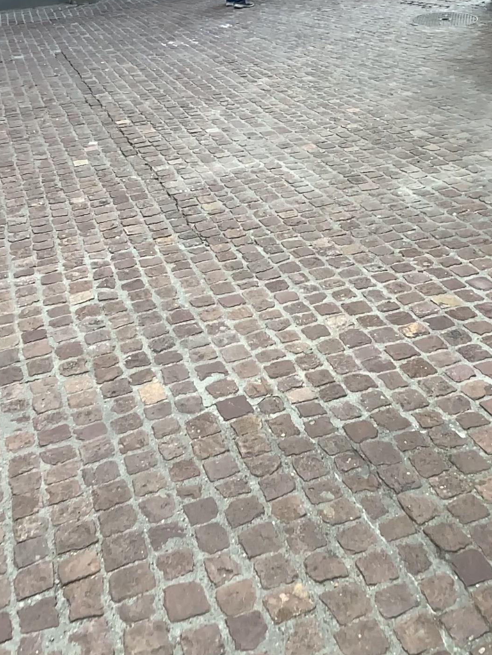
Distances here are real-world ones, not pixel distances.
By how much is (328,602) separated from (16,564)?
78 centimetres

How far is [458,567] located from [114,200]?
9.35ft

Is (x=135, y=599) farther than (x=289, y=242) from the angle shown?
No

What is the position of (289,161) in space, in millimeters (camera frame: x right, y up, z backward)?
(255, 962, -4297)

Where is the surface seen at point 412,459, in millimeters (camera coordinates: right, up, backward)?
(463, -367, -2069)

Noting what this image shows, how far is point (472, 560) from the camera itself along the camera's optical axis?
1751 millimetres

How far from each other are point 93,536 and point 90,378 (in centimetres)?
75

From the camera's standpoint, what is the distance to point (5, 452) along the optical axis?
227 centimetres

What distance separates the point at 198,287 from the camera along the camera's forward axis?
9.97ft

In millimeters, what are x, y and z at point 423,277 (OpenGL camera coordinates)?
(712, 202, -2976)

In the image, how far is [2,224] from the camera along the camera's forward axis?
3.86m

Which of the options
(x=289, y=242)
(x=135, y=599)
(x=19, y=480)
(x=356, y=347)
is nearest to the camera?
(x=135, y=599)

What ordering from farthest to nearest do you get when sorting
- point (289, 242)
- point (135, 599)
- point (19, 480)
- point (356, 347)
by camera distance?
point (289, 242)
point (356, 347)
point (19, 480)
point (135, 599)

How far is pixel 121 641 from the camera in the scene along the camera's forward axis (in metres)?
1.65

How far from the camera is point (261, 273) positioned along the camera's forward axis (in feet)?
10.1

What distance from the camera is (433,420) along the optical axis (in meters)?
2.20

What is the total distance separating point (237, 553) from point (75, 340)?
4.08 feet

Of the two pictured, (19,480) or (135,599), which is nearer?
(135,599)

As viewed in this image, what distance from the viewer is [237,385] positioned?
2442 millimetres

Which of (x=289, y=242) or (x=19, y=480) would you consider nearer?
(x=19, y=480)

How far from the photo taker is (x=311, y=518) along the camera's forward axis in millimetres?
1908

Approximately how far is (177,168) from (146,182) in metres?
0.25

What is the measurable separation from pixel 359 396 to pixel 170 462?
2.06 ft
